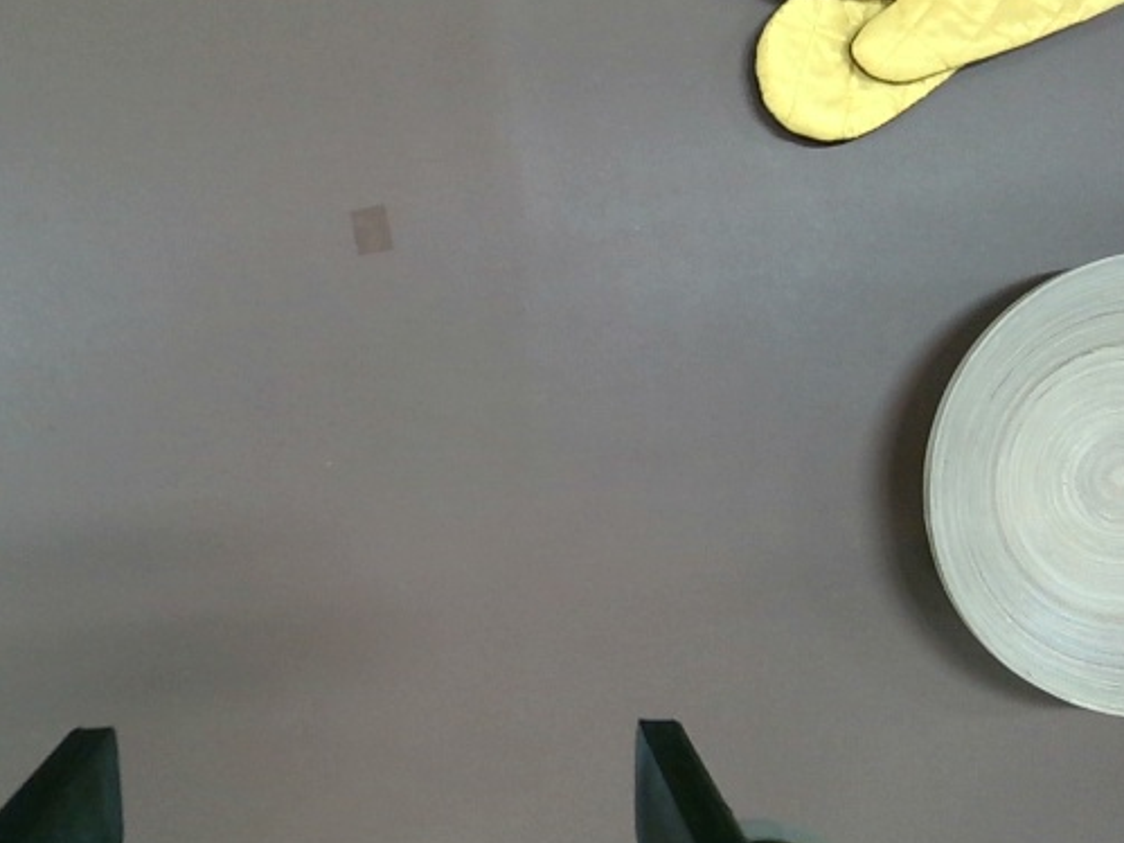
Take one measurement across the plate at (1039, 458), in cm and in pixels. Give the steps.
Real size ≈ 25.7 cm
Opposite edges: (1038, 287), (1038, 686)
Size in the image = 686 − 287 = 399 px
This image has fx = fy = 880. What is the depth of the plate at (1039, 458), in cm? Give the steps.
Depth = focal length × real size ÷ size in the image = 880 × 25.7 ÷ 399 = 56.7 cm
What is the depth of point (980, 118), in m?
0.57
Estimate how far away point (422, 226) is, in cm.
57.7
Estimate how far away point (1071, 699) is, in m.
0.56
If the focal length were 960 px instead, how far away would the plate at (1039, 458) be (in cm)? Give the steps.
Depth = focal length × real size ÷ size in the image = 960 × 25.7 ÷ 399 = 61.8 cm
